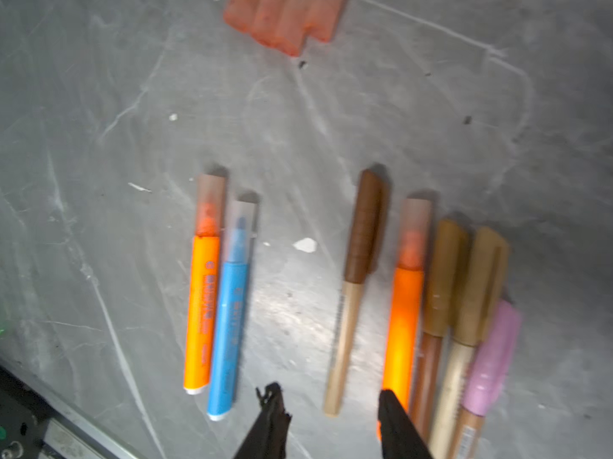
Of the brown-capped pen at (353, 282) and the orange pen at (201, 313), the one closer to the gripper's fingertips is the brown-capped pen.
